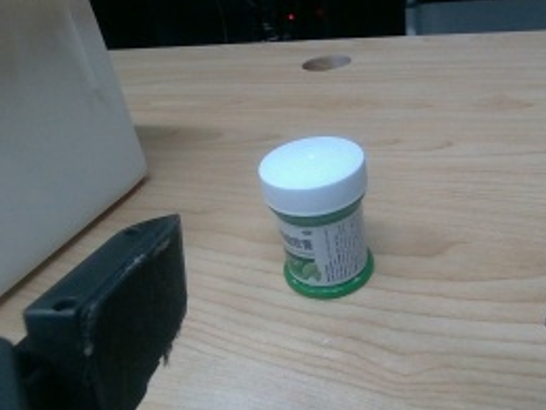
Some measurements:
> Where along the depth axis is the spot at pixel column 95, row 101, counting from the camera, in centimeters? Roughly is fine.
26 centimeters
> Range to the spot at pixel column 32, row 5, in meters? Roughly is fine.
0.22 meters
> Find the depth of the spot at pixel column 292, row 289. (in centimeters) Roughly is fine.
19 centimeters
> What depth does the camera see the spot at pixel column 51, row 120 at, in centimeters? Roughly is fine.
24 centimeters
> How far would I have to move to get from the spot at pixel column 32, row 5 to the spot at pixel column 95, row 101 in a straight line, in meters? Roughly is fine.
0.05 meters
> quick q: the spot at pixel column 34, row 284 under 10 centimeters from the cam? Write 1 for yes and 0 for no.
0
